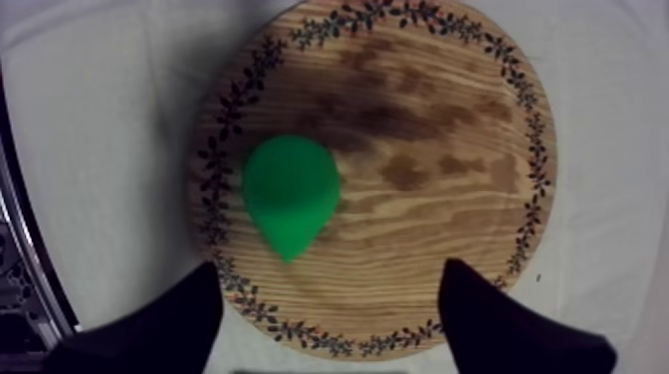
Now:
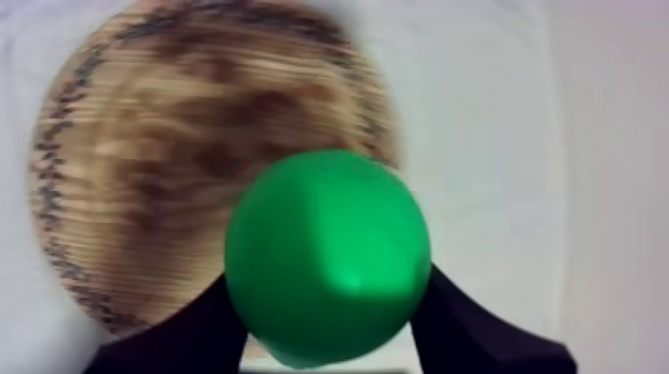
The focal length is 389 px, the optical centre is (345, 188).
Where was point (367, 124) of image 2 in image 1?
[532, 143]
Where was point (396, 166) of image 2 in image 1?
[550, 181]
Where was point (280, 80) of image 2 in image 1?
[463, 95]
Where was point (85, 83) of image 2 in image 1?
[255, 84]
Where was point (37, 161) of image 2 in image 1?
[194, 169]
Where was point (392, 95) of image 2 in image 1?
[552, 115]
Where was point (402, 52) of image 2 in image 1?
[563, 72]
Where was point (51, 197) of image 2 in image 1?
[212, 208]
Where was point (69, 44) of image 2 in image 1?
[231, 37]
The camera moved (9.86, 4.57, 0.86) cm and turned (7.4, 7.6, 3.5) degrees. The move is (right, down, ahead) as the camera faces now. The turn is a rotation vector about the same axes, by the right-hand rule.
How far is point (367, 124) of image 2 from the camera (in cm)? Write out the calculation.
Same point in image 1: (532, 143)
Lens distortion: too large to triangulate
Depth ≈ 31.4 cm
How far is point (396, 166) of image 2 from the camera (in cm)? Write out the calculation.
Same point in image 1: (550, 181)
Lens distortion: too large to triangulate
Depth ≈ 32.6 cm
